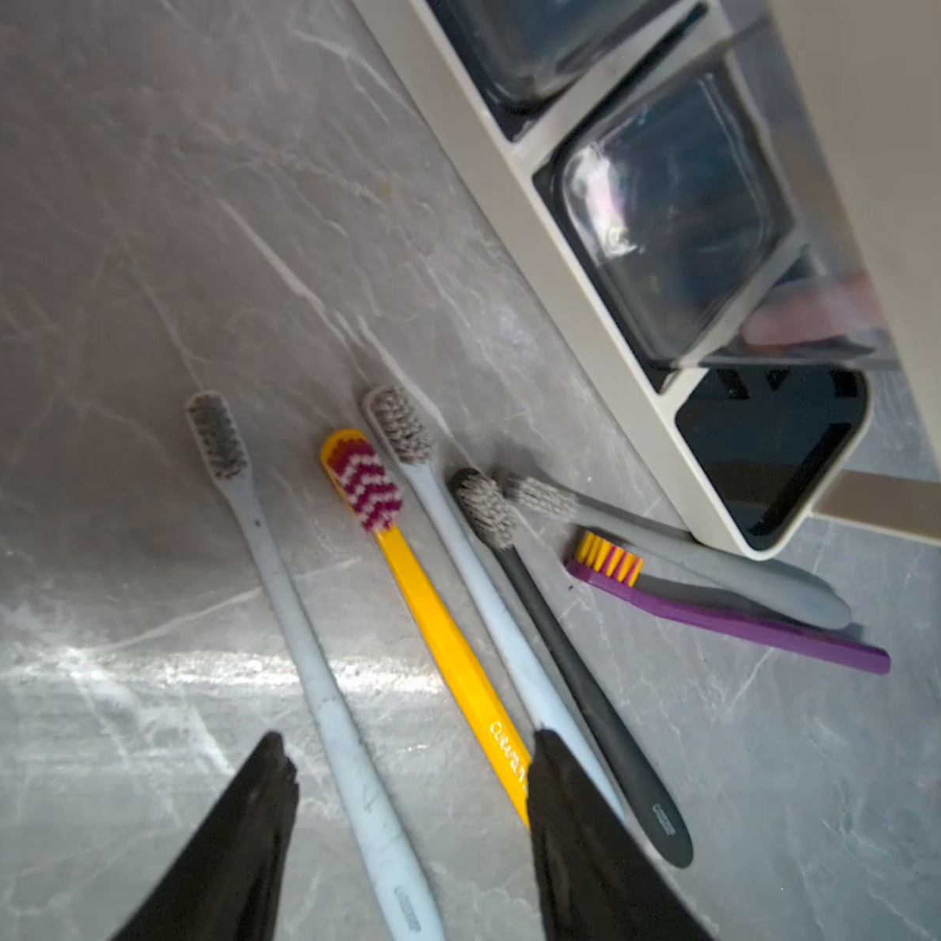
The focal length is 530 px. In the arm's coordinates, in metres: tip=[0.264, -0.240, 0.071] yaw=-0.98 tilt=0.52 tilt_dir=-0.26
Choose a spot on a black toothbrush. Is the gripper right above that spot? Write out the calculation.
Black toothbrush: pixel (580, 668)
Where the gripper would land: (333, 629)
Gap right in the image ≈ 0.082 m
Gap up in the image ≈ -0.025 m
Image right, in the arm's axes = (cos(yaw), sin(yaw)) = (cos(-0.98), sin(-0.98)) = (0.557, -0.830)
Image up, in the arm's axes = (-sin(yaw), cos(yaw)) = (0.830, 0.557)
Move = gap right · image right + gap up · image up = 0.082 · (0.557, -0.830) + (-0.025) · (0.830, 0.557) = (0.025, -0.082) m
New position = tip + move = (0.264, -0.240) + (0.025, -0.082) = (0.289, -0.322) m
Length of the move = √(0.025² + (-0.082)²) = 0.086 m
Lined up (within 0.02 m)? 0.086 ≥ 0.02, so no
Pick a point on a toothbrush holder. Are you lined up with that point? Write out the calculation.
Toothbrush holder: pixel (557, 270)
Where the gripper would land: (333, 629)
Gap right in the image ≈ 0.059 m
Gap up in the image ≈ 0.092 m
Image right, in the arm's axes = (cos(yaw), sin(yaw)) = (cos(-0.98), sin(-0.98)) = (0.557, -0.830)
Image up, in the arm's axes = (-sin(yaw), cos(yaw)) = (0.830, 0.557)
Move = gap right · image right + gap up · image up = 0.059 · (0.557, -0.830) + 0.092 · (0.830, 0.557) = (0.109, 0.002) m
New position = tip + move = (0.264, -0.240) + (0.109, 0.002) = (0.373, -0.238) m
Length of the move = √(0.109² + 0.002²) = 0.109 m
Lined up (within 0.02 m)? 0.109 ≥ 0.02, so no
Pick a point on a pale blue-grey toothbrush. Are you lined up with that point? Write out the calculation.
Pale blue-grey toothbrush: pixel (297, 621)
Where the gripper would land: (333, 629)
Gap right in the image ≈ -0.009 m
Gap up in the image ≈ 0.004 m
Image right, in the arm's axes = (cos(yaw), sin(yaw)) = (cos(-0.98), sin(-0.98)) = (0.557, -0.830)
Image up, in the arm's axes = (-sin(yaw), cos(yaw)) = (0.830, 0.557)
Move = gap right · image right + gap up · image up = -0.009 · (0.557, -0.830) + 0.004 · (0.830, 0.557) = (-0.002, 0.010) m
New position = tip + move = (0.264, -0.240) + (-0.002, 0.010) = (0.262, -0.230) m
Length of the move = √((-0.002)² + 0.010²) = 0.010 m
Lined up (within 0.02 m)? 0.010 < 0.02, so yes
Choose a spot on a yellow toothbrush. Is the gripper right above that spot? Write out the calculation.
Yellow toothbrush: pixel (434, 635)
Where the gripper would land: (333, 629)
Gap right in the image ≈ 0.028 m
Gap up in the image ≈ -0.005 m
Image right, in the arm's axes = (cos(yaw), sin(yaw)) = (cos(-0.98), sin(-0.98)) = (0.557, -0.830)
Image up, in the arm's axes = (-sin(yaw), cos(yaw)) = (0.830, 0.557)
Move = gap right · image right + gap up · image up = 0.028 · (0.557, -0.830) + (-0.005) · (0.830, 0.557) = (0.011, -0.026) m
New position = tip + move = (0.264, -0.240) + (0.011, -0.026) = (0.275, -0.266) m
Length of the move = √(0.011² + (-0.026)²) = 0.028 m
Lined up (within 0.02 m)? 0.028 ≥ 0.02, so no
